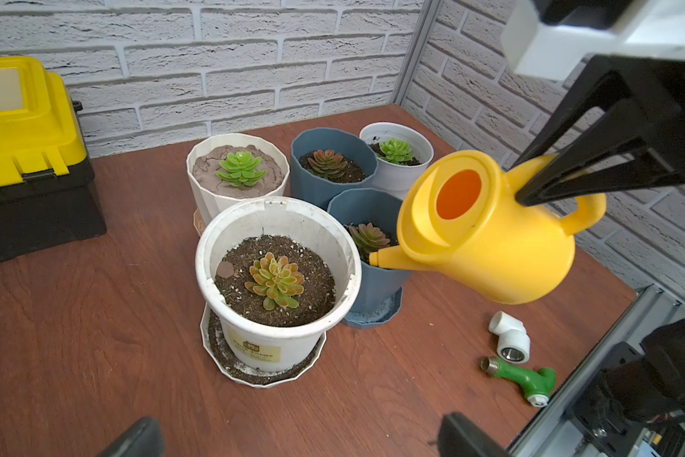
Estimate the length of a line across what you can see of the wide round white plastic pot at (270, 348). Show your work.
Physical size ≈ 16.0 cm
Edge pixels: (215, 311), (351, 238)
Size in the image = √((351 - 215)² + (311 - 238)²) = 154 px
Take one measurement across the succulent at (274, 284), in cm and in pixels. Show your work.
Physical size ≈ 5.8 cm
Edge pixels: (266, 309), (284, 256)
Size in the image = √((284 - 266)² + (309 - 256)²) = 56 px
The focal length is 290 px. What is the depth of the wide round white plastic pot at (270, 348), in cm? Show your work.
Distance from the camera = focal length · physical size / size in the image = 290 · 16.0 / 154 = 30.1 cm
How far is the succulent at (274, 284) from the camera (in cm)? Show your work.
Distance from the camera = focal length · physical size / size in the image = 290 · 5.8 / 56 = 30.0 cm
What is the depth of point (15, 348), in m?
0.339
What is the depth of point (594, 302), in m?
0.531
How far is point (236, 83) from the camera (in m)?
0.629
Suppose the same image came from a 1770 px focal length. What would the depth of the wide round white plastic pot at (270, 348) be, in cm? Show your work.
Distance from the camera = focal length · physical size / size in the image = 1770 · 16.0 / 154 = 183.9 cm
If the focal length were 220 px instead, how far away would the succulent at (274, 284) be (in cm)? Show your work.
Distance from the camera = focal length · physical size / size in the image = 220 · 5.8 / 56 = 22.8 cm
